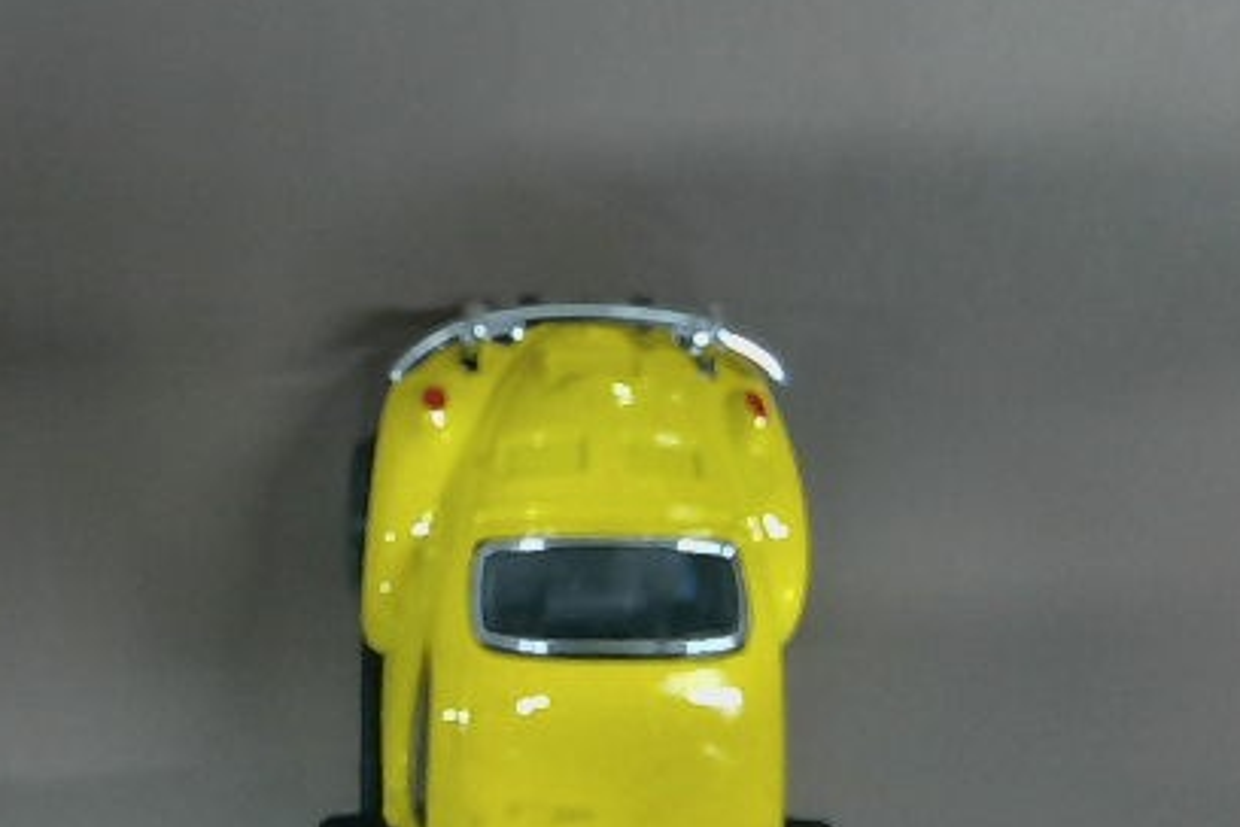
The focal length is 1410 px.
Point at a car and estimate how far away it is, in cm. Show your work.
Position in the image: (585, 570)
Opposite edges: (378, 714), (782, 714)
Span in the image = 782 - 378 = 404 px
Physical span ~ 4.0 cm
Depth = focal length * physical span / span in the image = 1410 * 4.0 / 404 = 14.0 cm
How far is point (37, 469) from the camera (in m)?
0.162
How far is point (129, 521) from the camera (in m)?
0.164
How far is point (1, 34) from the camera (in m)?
0.148
